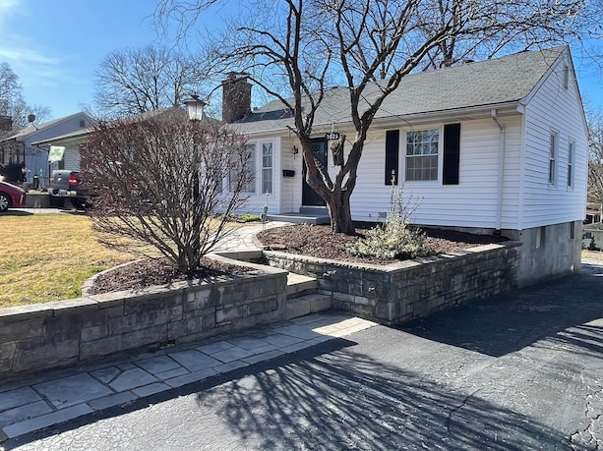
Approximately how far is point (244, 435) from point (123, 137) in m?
3.24

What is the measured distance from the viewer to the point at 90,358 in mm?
3682

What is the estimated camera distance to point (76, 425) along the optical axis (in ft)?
9.10

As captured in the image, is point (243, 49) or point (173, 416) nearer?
point (173, 416)

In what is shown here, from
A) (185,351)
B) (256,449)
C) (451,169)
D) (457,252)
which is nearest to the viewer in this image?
(256,449)

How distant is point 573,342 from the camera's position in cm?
537

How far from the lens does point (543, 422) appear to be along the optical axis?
3.11 meters

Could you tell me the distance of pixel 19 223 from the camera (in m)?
9.50

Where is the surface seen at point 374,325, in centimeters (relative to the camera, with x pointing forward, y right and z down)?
(552, 93, 128)

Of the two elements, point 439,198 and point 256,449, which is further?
point 439,198

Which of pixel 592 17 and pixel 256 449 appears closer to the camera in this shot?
pixel 256 449

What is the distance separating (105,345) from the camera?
12.4ft

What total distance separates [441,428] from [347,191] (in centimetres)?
609

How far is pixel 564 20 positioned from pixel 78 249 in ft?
26.4

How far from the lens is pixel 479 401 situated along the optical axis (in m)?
3.41

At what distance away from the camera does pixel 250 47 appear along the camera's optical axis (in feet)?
25.9

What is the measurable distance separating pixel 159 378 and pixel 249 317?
5.15 feet

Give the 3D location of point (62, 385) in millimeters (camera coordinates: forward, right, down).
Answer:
(3298, -1834, 1230)

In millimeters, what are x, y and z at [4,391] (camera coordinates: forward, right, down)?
(3154, -2182, 1221)

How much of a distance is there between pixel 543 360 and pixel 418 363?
4.69 feet

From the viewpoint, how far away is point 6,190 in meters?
12.6

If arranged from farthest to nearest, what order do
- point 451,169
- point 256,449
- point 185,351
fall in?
point 451,169
point 185,351
point 256,449

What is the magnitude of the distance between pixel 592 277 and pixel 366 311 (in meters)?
10.8
